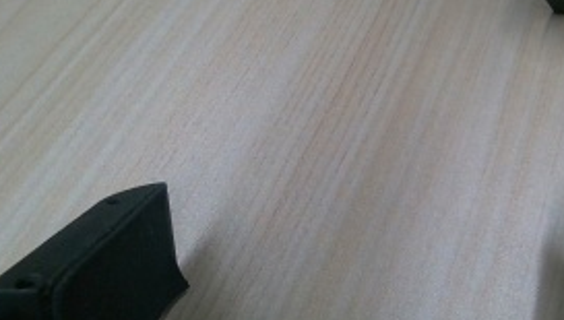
Taking depth into account, pixel column 189, row 275 and pixel column 350, row 77 are 6.7 cm apart.
Taking depth into account, pixel column 267, row 36 and pixel column 389, row 162 are 5.4 cm apart.
Taking depth into account, pixel column 428, row 145 and pixel column 486, row 166 are 1.5 cm apart.
Pixel column 350, row 77 is at a depth of 12.4 cm.
In the comparison between pixel column 486, row 166 and pixel column 408, row 48, the closer to the camera is pixel column 486, row 166.
In the comparison between pixel column 389, row 162 and pixel column 267, row 36, the closer to the camera is pixel column 389, row 162.
From the viewpoint of this photo, pixel column 428, row 145 is 11.1 cm away.
